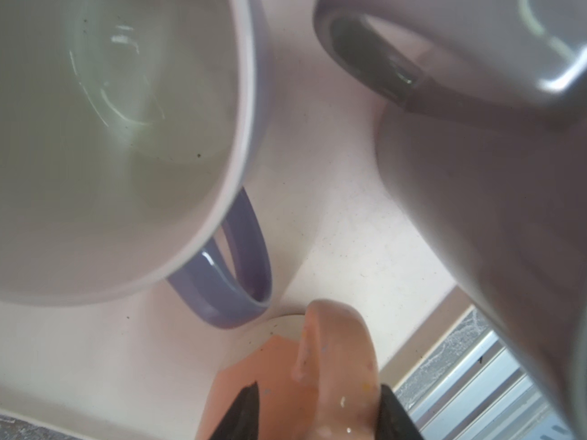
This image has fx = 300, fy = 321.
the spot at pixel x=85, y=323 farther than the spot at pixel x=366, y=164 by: 3.4cm
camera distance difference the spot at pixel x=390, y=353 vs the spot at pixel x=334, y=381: 9.7cm
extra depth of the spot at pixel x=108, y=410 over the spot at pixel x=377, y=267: 3.8cm
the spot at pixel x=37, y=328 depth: 17.6cm
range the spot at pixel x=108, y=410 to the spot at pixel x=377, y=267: 18.8cm
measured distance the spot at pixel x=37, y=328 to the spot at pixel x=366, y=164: 19.4cm
